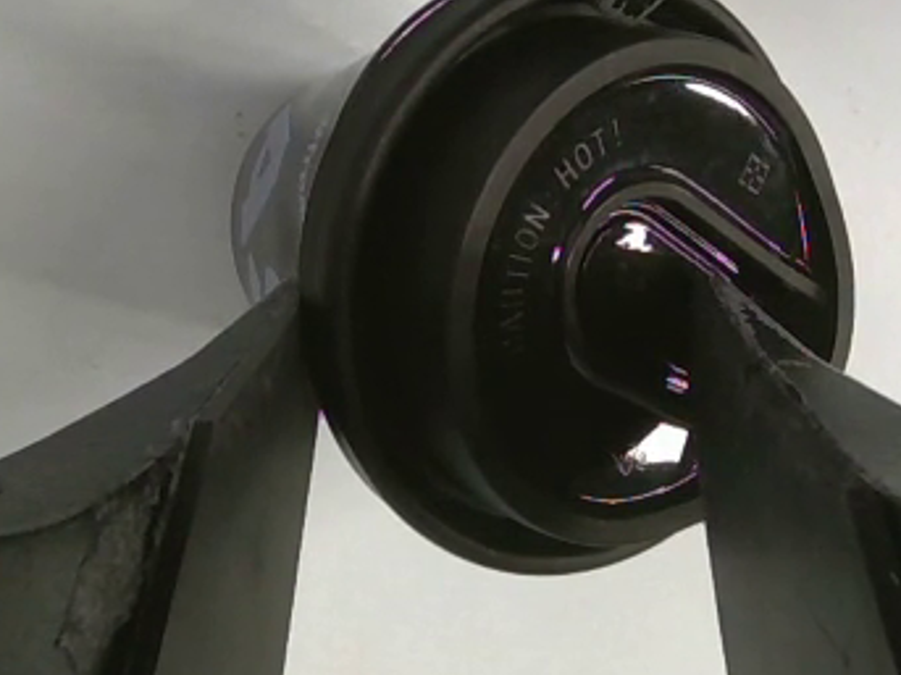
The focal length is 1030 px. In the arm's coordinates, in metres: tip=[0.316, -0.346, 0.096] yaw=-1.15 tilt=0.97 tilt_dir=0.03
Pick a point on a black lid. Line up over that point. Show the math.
Black lid: pixel (573, 298)
Going straight down, the gripper lands at: (503, 308)
Offset right in the picture ≈ 0.001 m
Offset up in the picture ≈ 0.003 m
Picture right, in the arm's axes = (cos(yaw), sin(yaw)) = (cos(-1.15), sin(-1.15)) = (0.408, -0.913)
Picture up, in the arm's axes = (-sin(yaw), cos(yaw)) = (0.913, 0.408)
Move = offset right × picture right + offset up × picture up = 0.001 × (0.408, -0.913) + 0.003 × (0.913, 0.408) = (0.003, 0.000) m
New position = tip + move = (0.316, -0.346) + (0.003, 0.000) = (0.319, -0.346) m
Length of the move = √(0.003² + 0.000²) = 0.003 m
Lined up before the move (within 0.02 m)? 0.003 < 0.02, so yes
